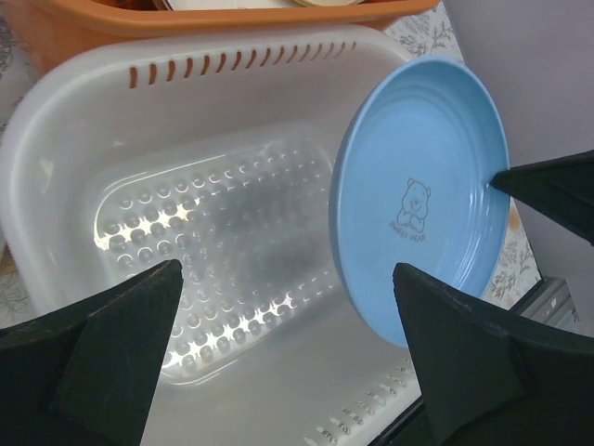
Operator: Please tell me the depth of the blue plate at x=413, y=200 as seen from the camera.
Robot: That's 10.6 in.
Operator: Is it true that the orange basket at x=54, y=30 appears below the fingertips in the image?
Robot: No.
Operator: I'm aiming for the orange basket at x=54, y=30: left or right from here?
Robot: Left for the orange basket at x=54, y=30.
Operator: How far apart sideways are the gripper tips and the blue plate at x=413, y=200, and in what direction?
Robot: 3.6 in to the right or so.
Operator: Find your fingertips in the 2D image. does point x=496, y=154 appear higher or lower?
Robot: Point x=496, y=154 is higher in the 2D image.
